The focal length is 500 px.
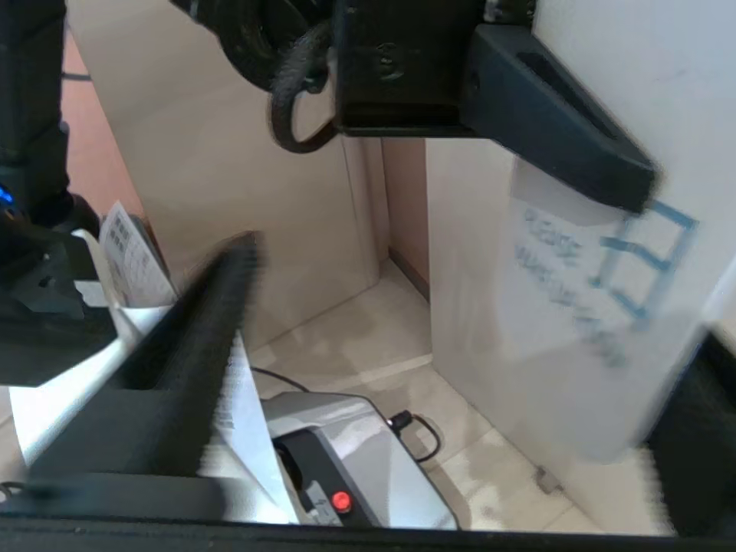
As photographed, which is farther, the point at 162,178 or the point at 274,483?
the point at 162,178

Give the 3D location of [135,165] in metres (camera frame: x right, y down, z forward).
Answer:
(-0.344, -0.164, 0.736)

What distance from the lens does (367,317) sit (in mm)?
1132

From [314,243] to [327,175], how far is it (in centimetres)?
15.0

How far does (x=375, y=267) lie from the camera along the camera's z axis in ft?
3.861

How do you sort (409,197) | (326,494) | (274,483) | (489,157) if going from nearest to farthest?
(274,483) < (489,157) < (326,494) < (409,197)

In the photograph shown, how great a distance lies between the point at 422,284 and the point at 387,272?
0.370 feet

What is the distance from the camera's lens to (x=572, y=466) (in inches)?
30.36

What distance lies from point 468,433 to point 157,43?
0.815m

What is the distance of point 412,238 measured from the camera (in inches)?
43.08

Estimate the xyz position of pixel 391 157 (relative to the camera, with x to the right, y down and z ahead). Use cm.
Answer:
(4.7, -24.1, 100.6)

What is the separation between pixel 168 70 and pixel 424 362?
2.308ft

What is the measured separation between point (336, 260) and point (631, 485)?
0.691 metres

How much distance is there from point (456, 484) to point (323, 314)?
1.570 ft

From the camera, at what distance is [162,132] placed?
73.4cm

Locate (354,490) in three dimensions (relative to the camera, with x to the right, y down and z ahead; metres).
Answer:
(-0.019, 0.299, 0.686)

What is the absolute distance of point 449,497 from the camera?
2.823 feet

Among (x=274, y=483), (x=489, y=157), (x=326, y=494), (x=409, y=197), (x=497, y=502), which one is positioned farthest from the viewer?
(x=409, y=197)

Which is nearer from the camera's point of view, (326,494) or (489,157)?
(489,157)

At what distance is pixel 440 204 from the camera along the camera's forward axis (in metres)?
0.687

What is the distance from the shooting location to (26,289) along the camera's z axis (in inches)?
10.48

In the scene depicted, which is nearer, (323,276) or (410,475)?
(410,475)

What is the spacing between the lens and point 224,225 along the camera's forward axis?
88.0 cm
